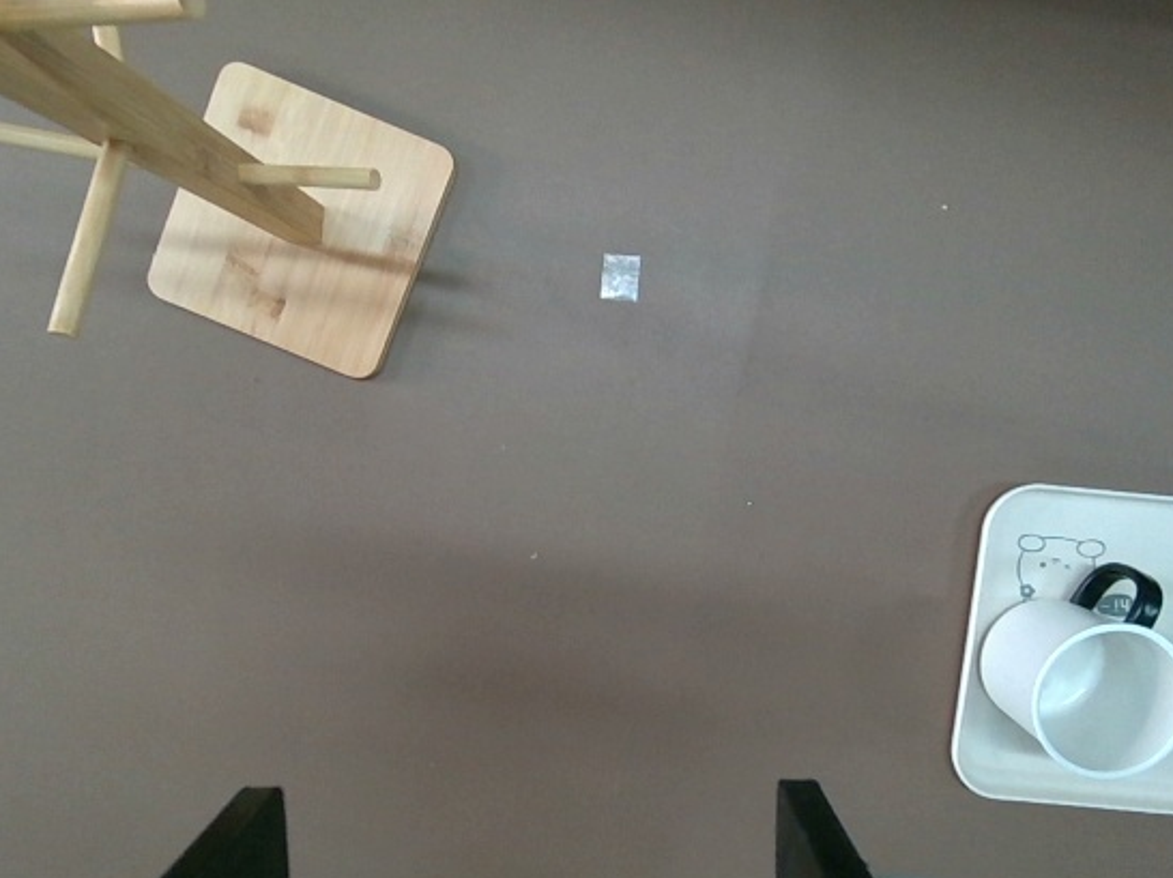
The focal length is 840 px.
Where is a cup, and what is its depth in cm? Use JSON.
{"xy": [1101, 688], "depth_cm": 55.9}
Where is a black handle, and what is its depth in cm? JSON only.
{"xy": [1105, 576], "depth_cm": 53.7}
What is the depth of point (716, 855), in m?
0.581
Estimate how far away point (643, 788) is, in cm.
57.7
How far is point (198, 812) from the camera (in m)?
0.580
